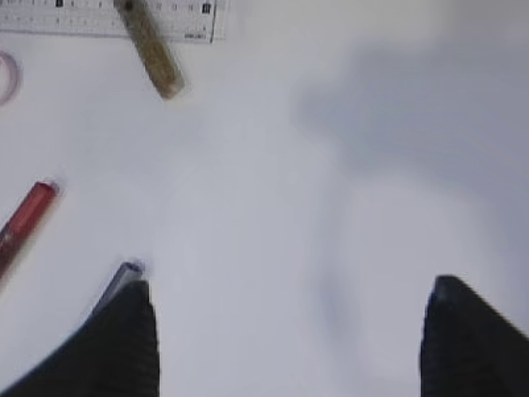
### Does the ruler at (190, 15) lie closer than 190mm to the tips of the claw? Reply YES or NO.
NO.

